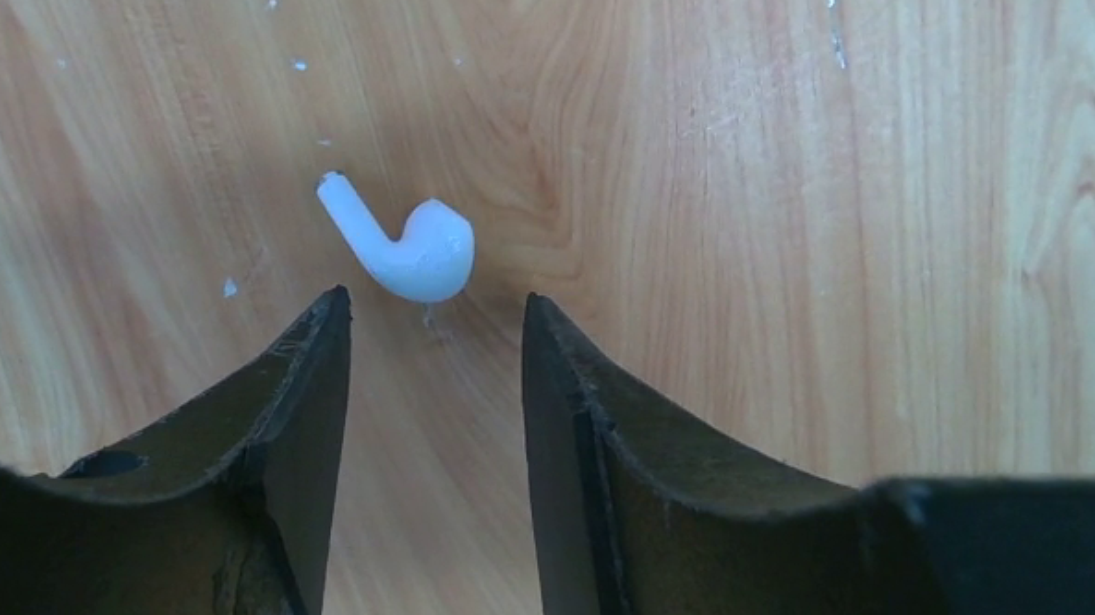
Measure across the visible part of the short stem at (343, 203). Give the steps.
Physical size ~ 1.8 cm
Edges: (325, 175), (378, 255)
Size in pixels = sqrt((378 - 325)**2 + (255 - 175)**2) = 96 px
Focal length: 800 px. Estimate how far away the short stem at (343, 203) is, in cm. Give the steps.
Distance from the camera = focal length * physical size / size in pixels = 800 * 1.8 / 96 = 15.0 cm
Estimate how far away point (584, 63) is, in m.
0.139
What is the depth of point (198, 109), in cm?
14.9
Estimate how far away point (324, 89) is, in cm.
14.5
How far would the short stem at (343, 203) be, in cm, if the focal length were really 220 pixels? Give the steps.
Distance from the camera = focal length * physical size / size in pixels = 220 * 1.8 / 96 = 4.1 cm
